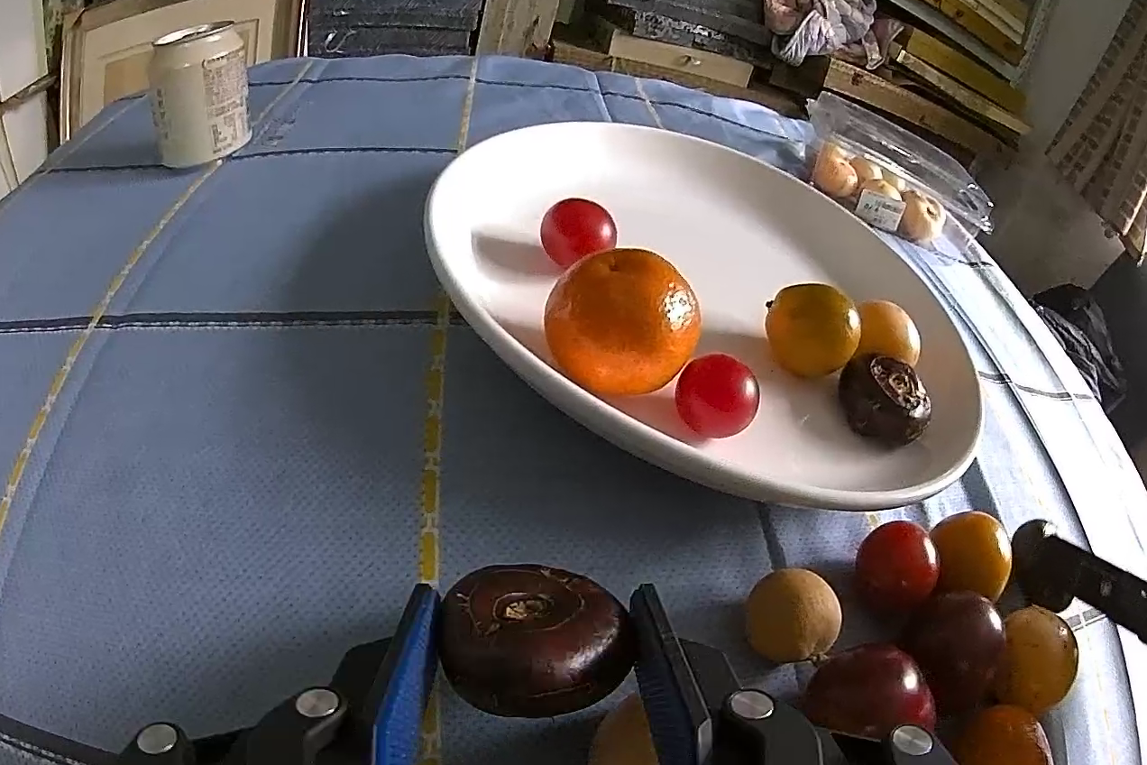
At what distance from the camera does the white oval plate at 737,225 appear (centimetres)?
approx. 28.0 centimetres
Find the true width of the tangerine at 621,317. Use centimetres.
approx. 4.7 centimetres
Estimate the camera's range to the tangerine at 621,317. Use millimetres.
approx. 151 millimetres
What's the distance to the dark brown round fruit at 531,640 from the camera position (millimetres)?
approx. 99 millimetres
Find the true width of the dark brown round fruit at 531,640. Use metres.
approx. 0.039 metres
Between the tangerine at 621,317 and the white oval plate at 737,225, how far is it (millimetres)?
approx. 183 millimetres
